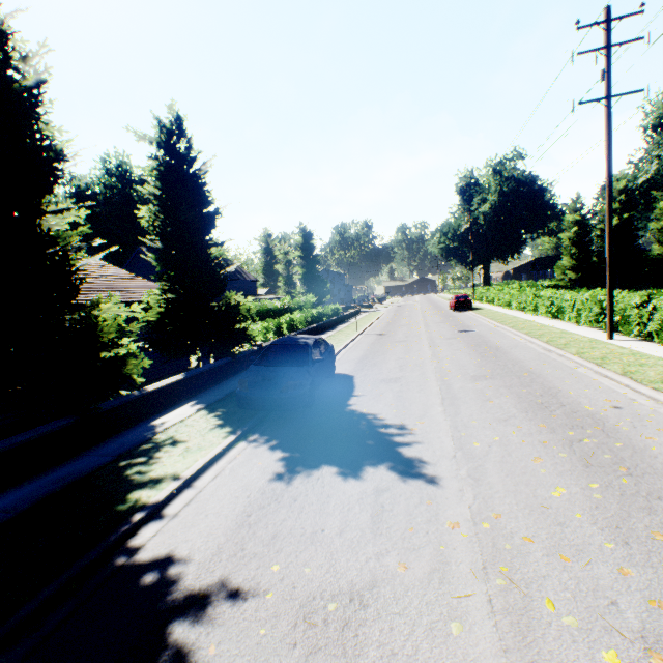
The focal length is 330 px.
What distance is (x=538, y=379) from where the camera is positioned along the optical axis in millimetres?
9289

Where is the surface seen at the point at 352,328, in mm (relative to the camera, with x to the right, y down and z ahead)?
(1692, -206, 26406)

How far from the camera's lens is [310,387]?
877cm

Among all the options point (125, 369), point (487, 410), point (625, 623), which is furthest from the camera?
point (125, 369)

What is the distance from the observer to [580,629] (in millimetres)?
2705

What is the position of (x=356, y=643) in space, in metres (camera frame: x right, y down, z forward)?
(0.21, 2.61, 2.77)

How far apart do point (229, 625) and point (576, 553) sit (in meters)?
3.52

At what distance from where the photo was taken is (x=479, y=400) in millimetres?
8117

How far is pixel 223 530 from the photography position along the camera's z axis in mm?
4336

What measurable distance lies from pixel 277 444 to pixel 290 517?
2.39m

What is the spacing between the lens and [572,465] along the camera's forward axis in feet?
16.4

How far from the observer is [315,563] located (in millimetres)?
3650

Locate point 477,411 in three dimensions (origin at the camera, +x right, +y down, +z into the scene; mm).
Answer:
(3259, 1797, 7422)

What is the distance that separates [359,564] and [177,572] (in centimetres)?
205

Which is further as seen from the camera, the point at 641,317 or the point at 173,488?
the point at 641,317

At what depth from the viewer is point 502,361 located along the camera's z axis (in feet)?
38.6

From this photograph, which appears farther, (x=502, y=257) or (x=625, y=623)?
(x=502, y=257)

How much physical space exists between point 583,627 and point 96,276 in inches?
659

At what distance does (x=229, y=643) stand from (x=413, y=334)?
62.5 ft

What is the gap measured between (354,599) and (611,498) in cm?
351

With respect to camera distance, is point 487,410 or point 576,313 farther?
point 576,313

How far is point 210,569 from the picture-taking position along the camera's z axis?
3721 mm

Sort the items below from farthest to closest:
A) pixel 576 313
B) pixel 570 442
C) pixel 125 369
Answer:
pixel 576 313
pixel 125 369
pixel 570 442
